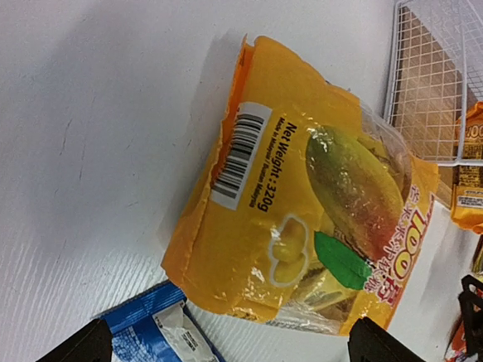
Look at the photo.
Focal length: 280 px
Input: If you ran np.fliplr on the photo, which side would the blue packet at <159, 341> appear on, right or left?
Output: Right
Input: A crop window starts centred on the image; to move it farther from the blue packet at <159, 341>, should it slide right or left?
Output: Right
